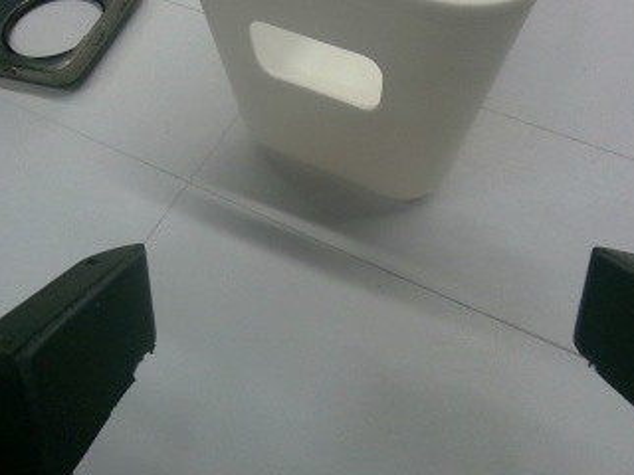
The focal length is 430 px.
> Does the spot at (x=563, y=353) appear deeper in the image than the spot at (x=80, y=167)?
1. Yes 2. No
2.
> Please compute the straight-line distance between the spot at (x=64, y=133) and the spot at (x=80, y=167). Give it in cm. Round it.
2cm.
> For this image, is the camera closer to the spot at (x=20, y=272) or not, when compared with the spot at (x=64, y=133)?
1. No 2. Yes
2.
